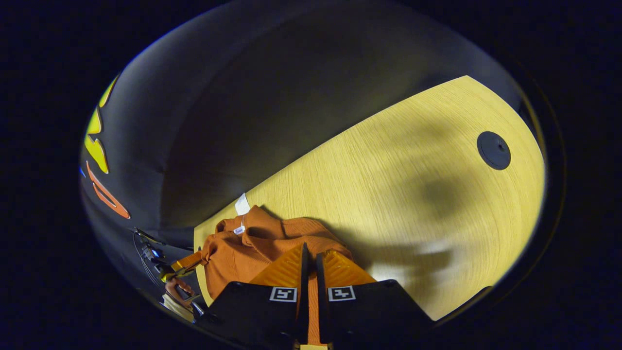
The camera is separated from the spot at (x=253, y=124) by 7.5 inches.
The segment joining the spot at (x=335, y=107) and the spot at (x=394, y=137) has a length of 4.0 inches.
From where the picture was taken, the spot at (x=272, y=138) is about 9.1 inches away.
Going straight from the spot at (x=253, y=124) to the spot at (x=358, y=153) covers 6.4 inches.
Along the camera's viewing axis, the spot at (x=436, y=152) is 6.0 inches out.
